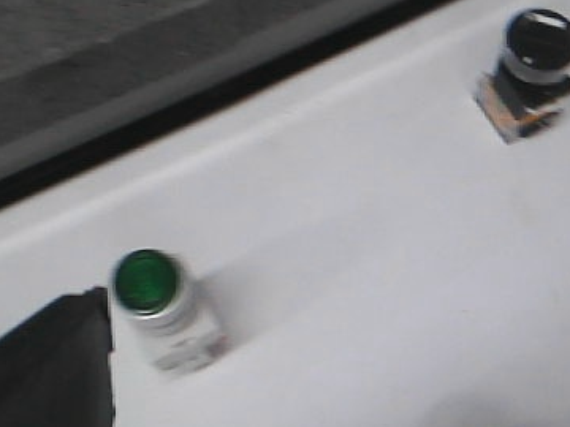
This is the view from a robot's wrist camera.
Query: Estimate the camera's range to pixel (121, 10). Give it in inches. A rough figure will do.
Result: 12 in
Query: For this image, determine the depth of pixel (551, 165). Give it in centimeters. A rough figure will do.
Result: 38 cm
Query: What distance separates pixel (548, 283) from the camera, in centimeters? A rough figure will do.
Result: 36 cm
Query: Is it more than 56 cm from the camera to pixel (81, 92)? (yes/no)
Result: No
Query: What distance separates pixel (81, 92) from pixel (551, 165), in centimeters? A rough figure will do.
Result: 23 cm
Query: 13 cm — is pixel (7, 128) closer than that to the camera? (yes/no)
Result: No
